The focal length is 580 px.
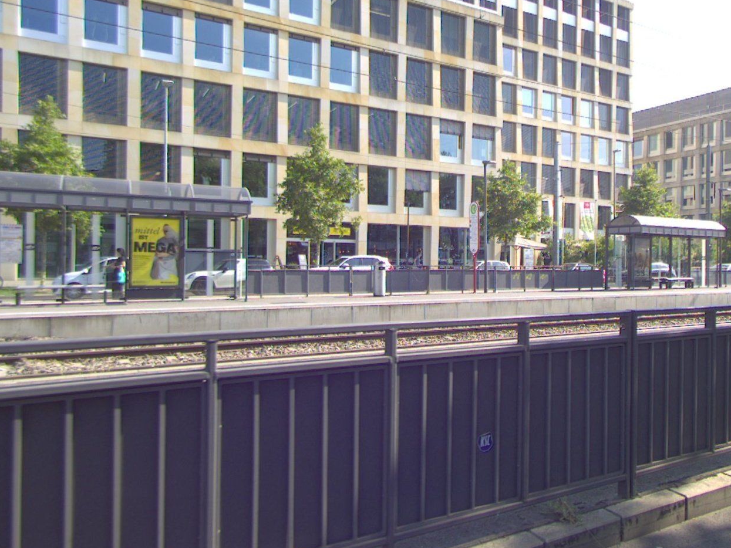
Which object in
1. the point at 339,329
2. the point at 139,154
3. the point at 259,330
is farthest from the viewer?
the point at 139,154

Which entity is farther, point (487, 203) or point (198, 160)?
point (198, 160)

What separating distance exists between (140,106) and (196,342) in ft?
86.8

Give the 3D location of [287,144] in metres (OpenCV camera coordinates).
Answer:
(-4.66, -7.70, 36.05)

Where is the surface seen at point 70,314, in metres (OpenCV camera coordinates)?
(-5.48, 0.72, 11.61)

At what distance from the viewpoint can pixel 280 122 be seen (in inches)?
1411

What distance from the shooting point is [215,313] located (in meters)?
12.7

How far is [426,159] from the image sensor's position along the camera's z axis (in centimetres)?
4020

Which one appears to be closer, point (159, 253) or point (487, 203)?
point (159, 253)

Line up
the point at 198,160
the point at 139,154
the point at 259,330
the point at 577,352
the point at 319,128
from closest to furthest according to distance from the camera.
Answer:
the point at 577,352 → the point at 259,330 → the point at 319,128 → the point at 139,154 → the point at 198,160

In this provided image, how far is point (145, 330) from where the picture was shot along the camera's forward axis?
39.2 ft

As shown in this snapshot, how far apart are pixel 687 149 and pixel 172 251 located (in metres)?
73.0

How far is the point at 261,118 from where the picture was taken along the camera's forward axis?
1420 inches

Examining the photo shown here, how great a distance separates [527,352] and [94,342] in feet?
25.6

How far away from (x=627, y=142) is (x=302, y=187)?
4930 cm

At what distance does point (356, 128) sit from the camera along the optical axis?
3801 centimetres

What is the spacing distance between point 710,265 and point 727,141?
49.7 metres

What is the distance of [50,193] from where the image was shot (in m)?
13.6

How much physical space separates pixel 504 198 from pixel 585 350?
2885cm

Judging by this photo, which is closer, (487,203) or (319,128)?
(319,128)

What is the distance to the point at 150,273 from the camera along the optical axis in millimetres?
16128

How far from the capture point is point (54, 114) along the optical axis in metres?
31.1

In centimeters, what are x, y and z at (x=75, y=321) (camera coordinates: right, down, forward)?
(-540, 84, 1163)
